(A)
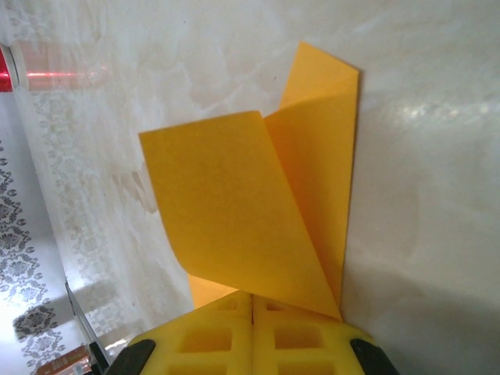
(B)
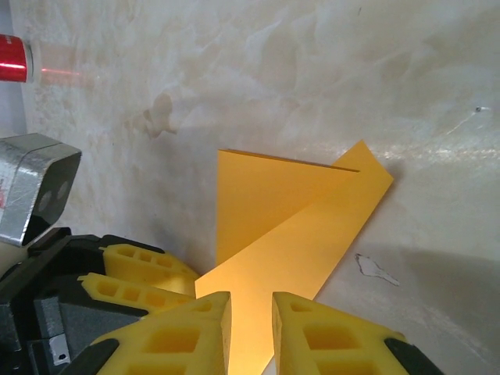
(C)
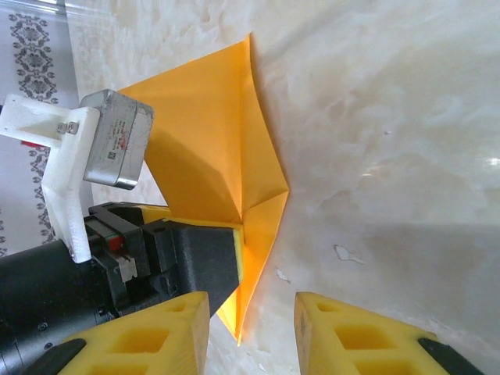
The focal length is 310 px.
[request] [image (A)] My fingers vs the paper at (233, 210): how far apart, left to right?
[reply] 0.004 metres to the left.
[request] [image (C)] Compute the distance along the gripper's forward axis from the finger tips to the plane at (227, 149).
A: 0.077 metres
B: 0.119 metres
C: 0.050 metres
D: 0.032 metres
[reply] B
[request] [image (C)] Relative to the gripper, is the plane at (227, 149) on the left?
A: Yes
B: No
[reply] A
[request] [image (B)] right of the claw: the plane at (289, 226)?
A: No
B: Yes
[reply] B
